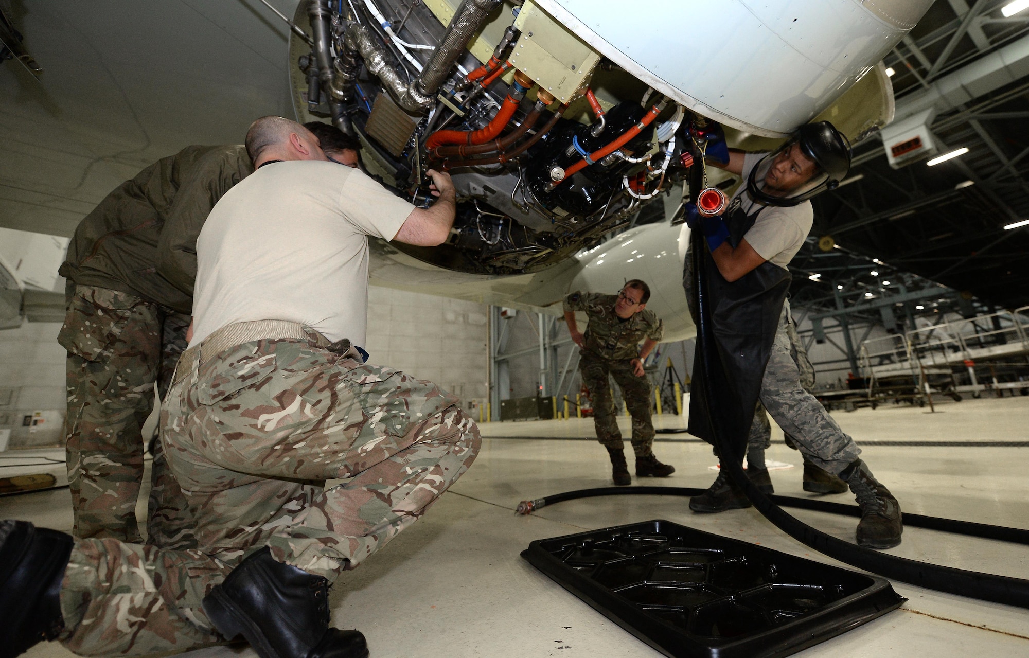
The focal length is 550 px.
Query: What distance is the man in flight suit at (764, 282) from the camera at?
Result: That's 6.0 ft.
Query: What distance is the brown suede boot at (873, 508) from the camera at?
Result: That's 5.5 ft.
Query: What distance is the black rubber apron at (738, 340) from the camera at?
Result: That's 5.9 ft.
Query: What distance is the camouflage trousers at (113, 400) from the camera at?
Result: That's 6.1 ft.
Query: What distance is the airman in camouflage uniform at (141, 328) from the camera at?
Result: That's 6.4 ft.
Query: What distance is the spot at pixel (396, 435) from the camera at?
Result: That's 3.9 ft.
